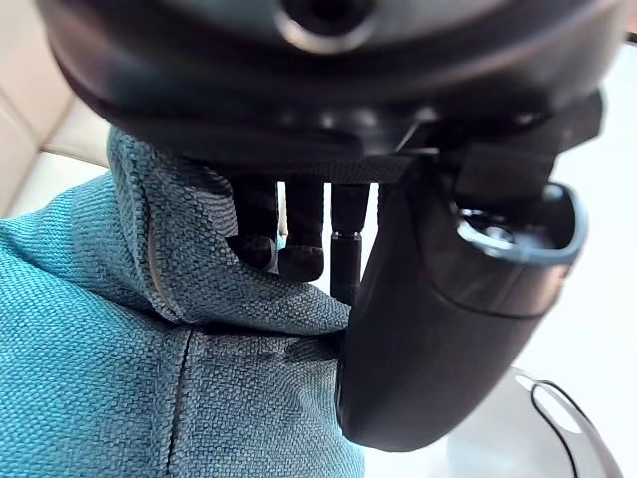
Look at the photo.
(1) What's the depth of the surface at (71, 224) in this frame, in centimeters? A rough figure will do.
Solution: Roughly 8 centimeters.
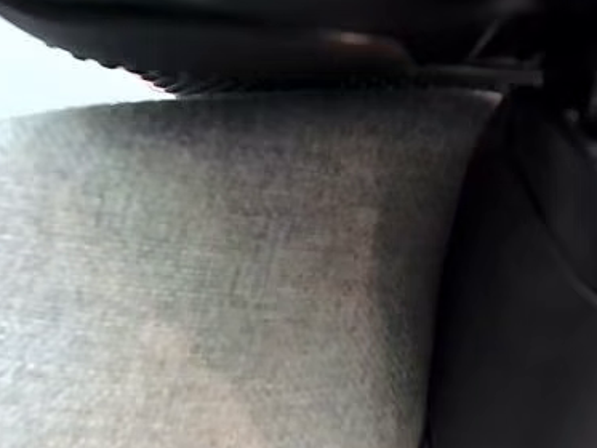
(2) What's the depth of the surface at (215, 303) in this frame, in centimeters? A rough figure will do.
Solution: Roughly 7 centimeters.
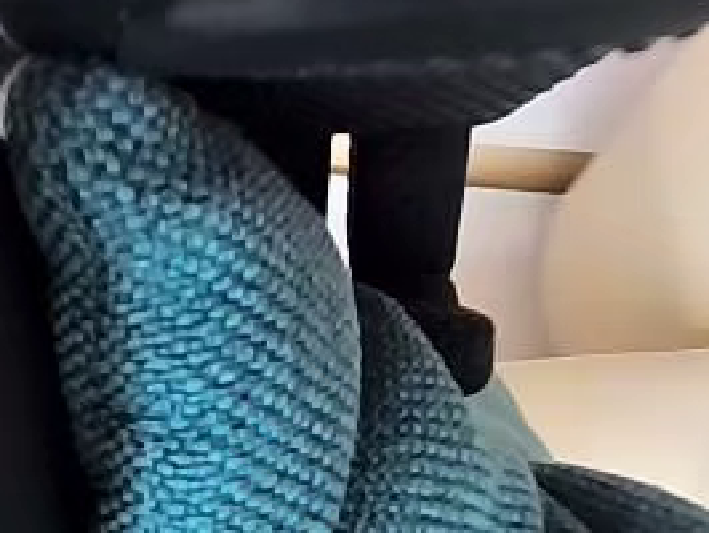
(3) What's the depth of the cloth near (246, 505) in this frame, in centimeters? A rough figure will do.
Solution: Roughly 6 centimeters.
